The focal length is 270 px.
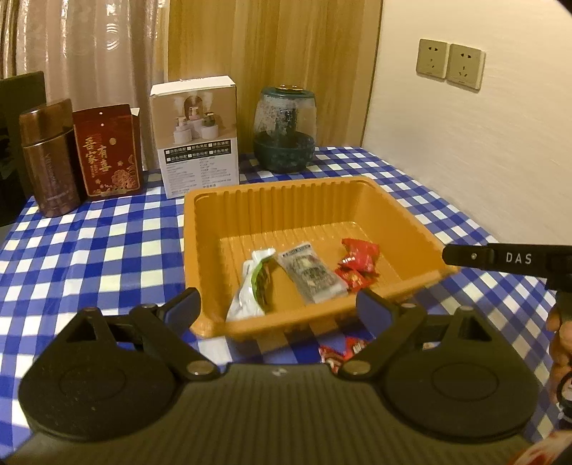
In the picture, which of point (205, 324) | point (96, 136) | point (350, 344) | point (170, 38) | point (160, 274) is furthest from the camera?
point (170, 38)

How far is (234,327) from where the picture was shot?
17.5 centimetres

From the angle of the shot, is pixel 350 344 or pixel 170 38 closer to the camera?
pixel 350 344

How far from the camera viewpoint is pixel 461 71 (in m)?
0.365

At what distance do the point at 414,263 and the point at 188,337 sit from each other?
10.47 inches

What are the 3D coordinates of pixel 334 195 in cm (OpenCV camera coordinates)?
(8.0, -4.4, 37.7)

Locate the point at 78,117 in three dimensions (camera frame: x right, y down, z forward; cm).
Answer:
(-31.6, -17.2, 30.6)

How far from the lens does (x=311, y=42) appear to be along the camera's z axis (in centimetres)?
48.4

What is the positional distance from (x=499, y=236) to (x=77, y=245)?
2.352 ft

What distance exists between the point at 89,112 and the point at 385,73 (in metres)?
0.652

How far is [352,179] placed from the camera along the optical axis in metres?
0.381

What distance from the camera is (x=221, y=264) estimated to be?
12.27 inches

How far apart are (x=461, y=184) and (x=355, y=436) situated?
560 millimetres

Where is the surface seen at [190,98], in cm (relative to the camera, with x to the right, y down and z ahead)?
(-13.0, -18.8, 34.5)

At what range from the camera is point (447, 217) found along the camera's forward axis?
1.440 ft

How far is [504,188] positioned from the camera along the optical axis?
357 millimetres

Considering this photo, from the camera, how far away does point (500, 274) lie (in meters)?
0.313

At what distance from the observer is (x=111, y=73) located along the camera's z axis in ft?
3.064

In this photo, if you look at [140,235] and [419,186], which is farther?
[419,186]

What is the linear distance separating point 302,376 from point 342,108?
0.672 meters

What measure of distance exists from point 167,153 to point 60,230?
22.1 centimetres

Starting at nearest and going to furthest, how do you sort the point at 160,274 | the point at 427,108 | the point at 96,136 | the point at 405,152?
the point at 160,274
the point at 96,136
the point at 427,108
the point at 405,152

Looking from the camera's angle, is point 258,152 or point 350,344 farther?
point 258,152
